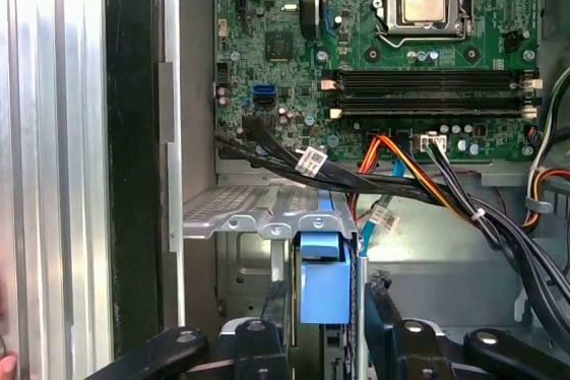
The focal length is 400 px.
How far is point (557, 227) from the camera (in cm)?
27.2
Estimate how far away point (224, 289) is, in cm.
32.8
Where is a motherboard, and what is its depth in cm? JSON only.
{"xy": [378, 11], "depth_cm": 30.5}
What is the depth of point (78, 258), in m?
0.34
